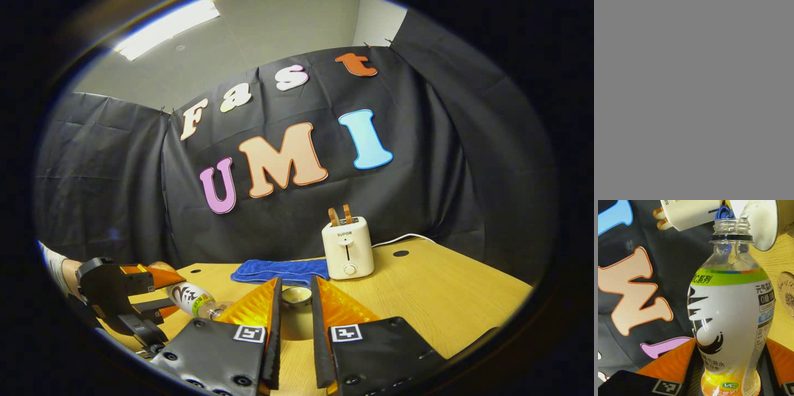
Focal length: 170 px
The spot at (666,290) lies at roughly 69.1 centimetres from the camera.
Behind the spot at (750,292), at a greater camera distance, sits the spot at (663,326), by 65.4 centimetres.
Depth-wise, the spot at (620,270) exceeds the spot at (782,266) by 46.4 centimetres.
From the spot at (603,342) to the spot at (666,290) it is 52.5 centimetres.
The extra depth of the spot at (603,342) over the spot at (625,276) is 12.1 centimetres.
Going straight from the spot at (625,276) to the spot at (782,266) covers 64.2 centimetres.
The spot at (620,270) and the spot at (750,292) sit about 70.2 centimetres from each other.
